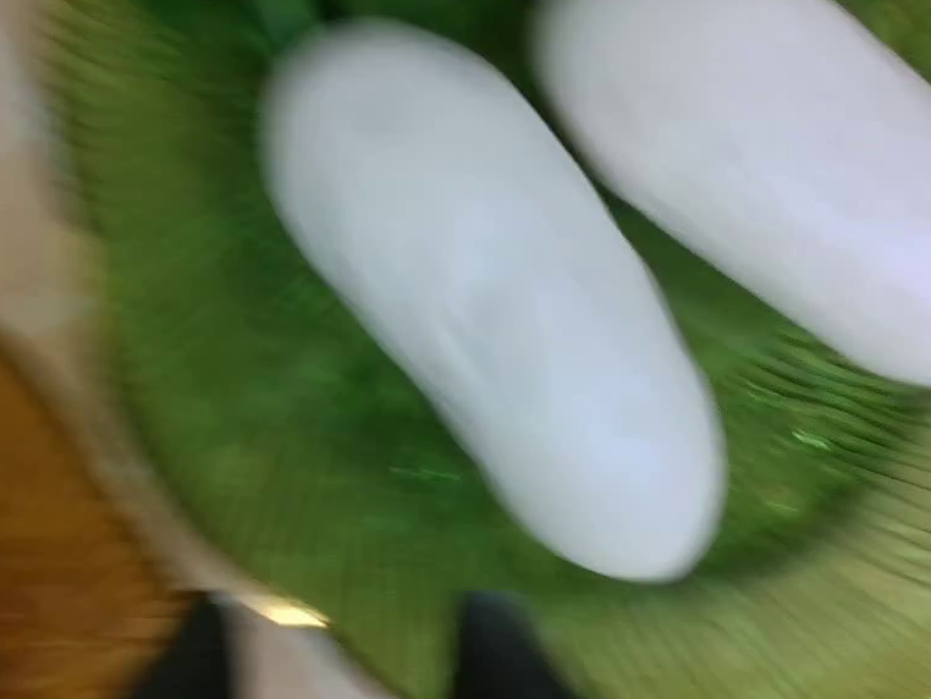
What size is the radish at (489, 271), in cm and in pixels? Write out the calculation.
True span ≈ 13.4 cm
Opposite edges: (306, 43), (708, 542)
Span in pixels = √((708 − 306)² + (542 − 43)²) = 641 px
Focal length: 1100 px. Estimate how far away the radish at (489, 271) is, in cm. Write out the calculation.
Distance from the camera = focal length × true span ÷ span in pixels = 1100 × 13.4 ÷ 641 = 23.0 cm
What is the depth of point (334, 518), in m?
0.239
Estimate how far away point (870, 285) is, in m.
0.230
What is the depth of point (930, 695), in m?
0.243
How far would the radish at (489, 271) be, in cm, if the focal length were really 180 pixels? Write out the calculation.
Distance from the camera = focal length × true span ÷ span in pixels = 180 × 13.4 ÷ 641 = 3.8 cm
